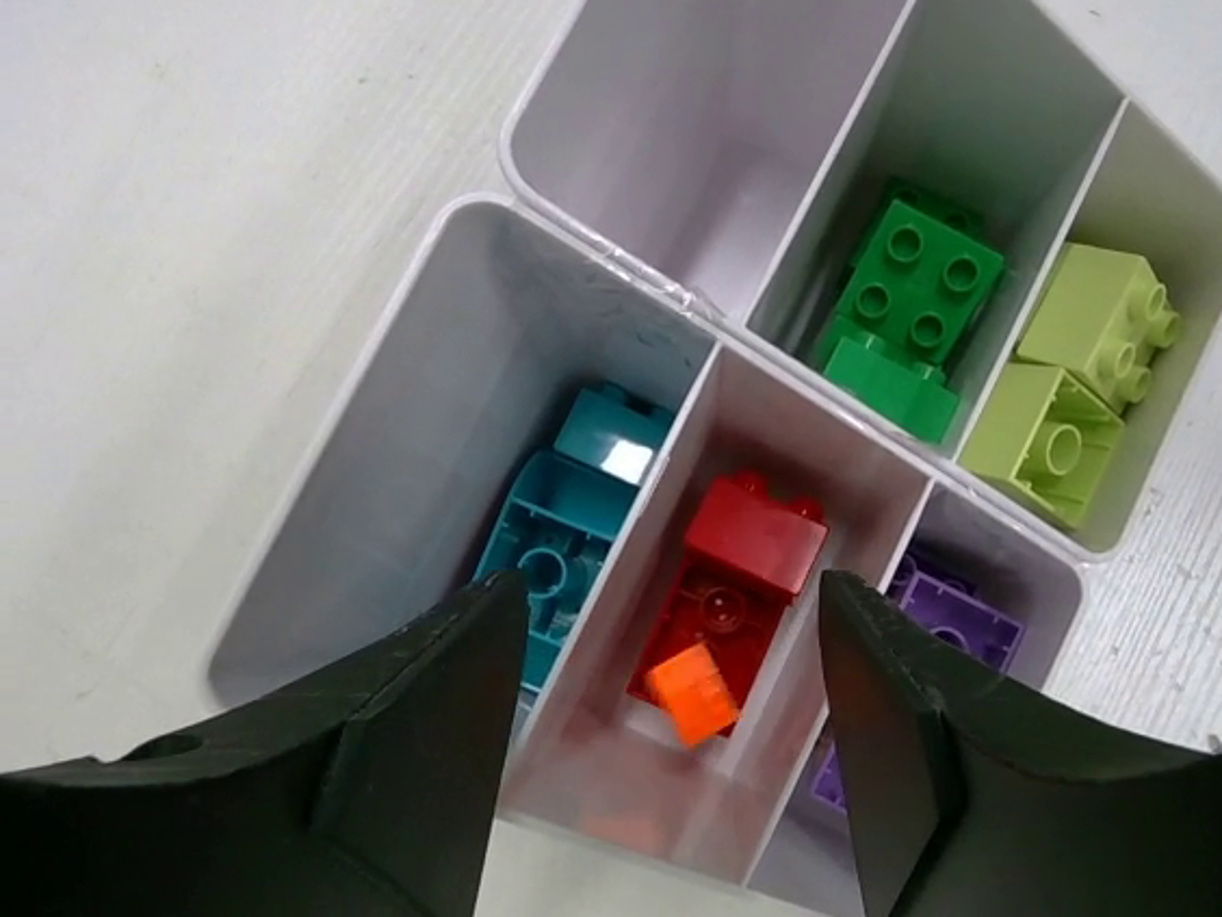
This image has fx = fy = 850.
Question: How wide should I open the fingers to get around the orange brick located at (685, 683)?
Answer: 16 millimetres

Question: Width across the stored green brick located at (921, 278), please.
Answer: 31 millimetres

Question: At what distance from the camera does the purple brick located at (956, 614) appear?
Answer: 218 millimetres

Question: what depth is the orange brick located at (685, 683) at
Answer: 217 millimetres

